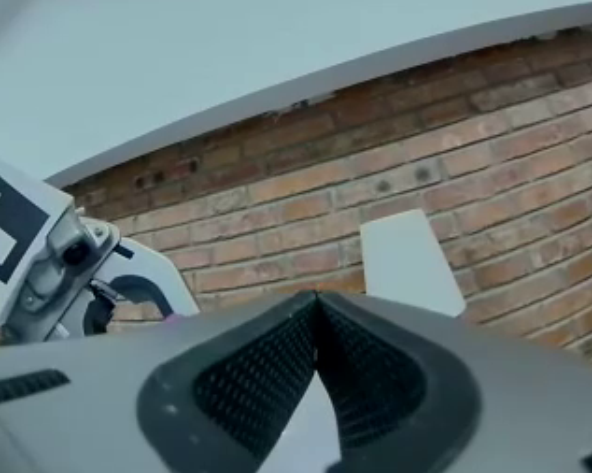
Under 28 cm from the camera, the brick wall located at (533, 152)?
No
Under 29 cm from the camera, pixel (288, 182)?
No
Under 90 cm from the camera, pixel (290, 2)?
Yes
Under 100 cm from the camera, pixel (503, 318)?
Yes
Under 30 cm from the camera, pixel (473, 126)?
No
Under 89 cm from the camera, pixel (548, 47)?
Yes
